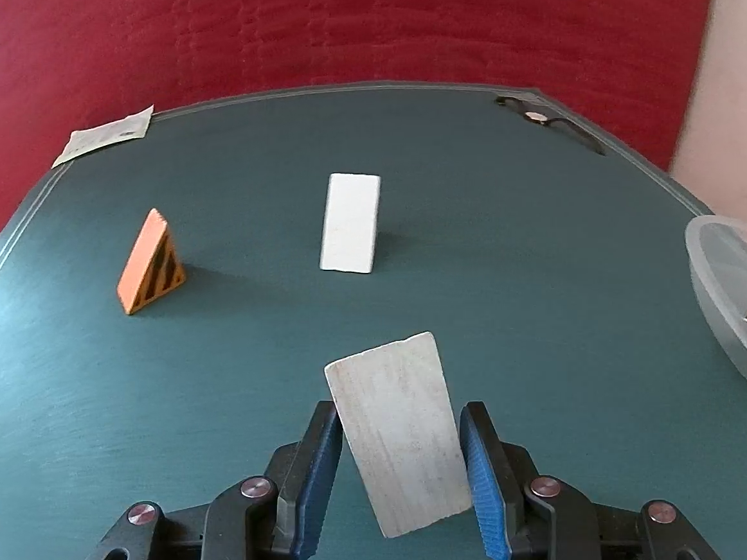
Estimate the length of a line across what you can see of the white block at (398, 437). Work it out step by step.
Actual span ≈ 2.8 cm
Opposite edges: (352, 453), (453, 419)
Span in pixels = √((453 - 352)² + (453 - 419)²) = 107 px
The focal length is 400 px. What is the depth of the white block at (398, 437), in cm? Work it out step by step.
Distance = focal length × actual span / span in pixels = 400 × 2.8 / 107 = 10.5 cm
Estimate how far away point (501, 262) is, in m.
0.244
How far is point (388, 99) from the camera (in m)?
0.462
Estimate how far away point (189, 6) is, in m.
0.368
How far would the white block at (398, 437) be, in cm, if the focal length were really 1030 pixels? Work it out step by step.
Distance = focal length × actual span / span in pixels = 1030 × 2.8 / 107 = 27.0 cm
